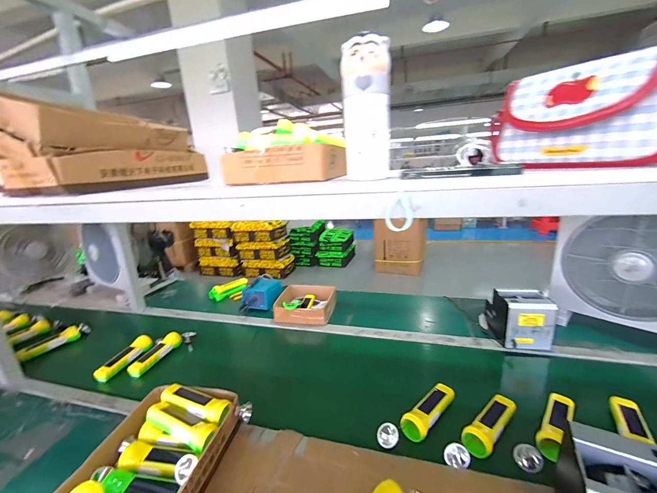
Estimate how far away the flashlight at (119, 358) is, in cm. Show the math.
Edges: (95, 380), (150, 337)
True size ~ 22.6 cm
Size in pixels = sqrt((150 - 95)**2 + (380 - 337)**2) = 70 px
Focal length ~ 290 px
Depth = focal length * true size / size in pixels = 290 * 22.6 / 70 = 93.6 cm
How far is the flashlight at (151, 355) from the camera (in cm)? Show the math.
Edges: (128, 374), (180, 334)
True size ~ 20.8 cm
Size in pixels = sqrt((180 - 128)**2 + (374 - 334)**2) = 66 px
Depth = focal length * true size / size in pixels = 290 * 20.8 / 66 = 91.4 cm
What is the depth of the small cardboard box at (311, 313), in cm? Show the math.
Edges: (273, 304), (334, 307)
True size ~ 24.4 cm
Size in pixels = sqrt((334 - 273)**2 + (307 - 304)**2) = 61 px
Depth = focal length * true size / size in pixels = 290 * 24.4 / 61 = 116.0 cm
